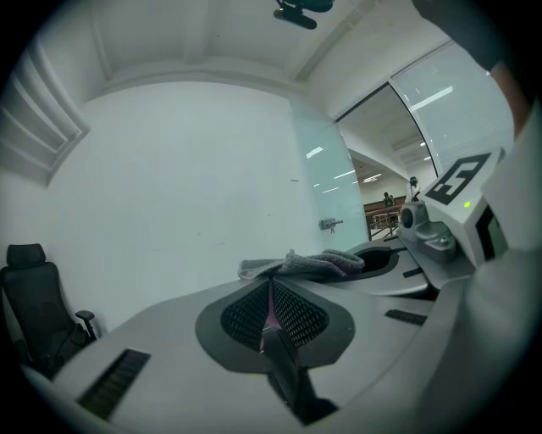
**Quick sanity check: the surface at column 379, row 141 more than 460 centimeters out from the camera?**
Nope

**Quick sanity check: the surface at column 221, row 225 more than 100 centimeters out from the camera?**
Nope

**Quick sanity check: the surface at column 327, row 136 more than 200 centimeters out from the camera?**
Nope

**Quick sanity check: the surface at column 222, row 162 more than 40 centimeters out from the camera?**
Yep

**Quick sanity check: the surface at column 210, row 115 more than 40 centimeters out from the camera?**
Yep

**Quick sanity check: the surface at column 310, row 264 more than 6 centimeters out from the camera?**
Yep

